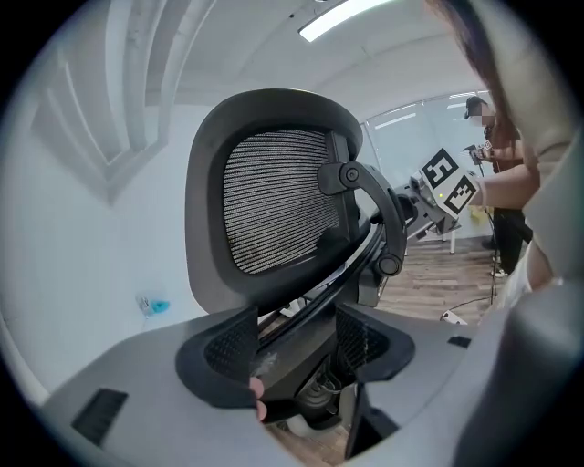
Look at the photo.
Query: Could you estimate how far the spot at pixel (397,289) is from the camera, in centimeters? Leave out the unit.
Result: 125.1
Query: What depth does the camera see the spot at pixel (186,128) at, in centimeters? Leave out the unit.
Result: 84.3
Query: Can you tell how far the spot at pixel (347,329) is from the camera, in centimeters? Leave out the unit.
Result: 7.1
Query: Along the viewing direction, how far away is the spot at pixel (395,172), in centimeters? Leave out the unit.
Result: 185.2
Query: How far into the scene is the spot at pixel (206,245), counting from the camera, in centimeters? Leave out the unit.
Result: 9.5
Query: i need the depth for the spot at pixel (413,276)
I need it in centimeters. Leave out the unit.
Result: 129.0
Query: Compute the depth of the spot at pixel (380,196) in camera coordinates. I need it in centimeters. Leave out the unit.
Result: 11.1
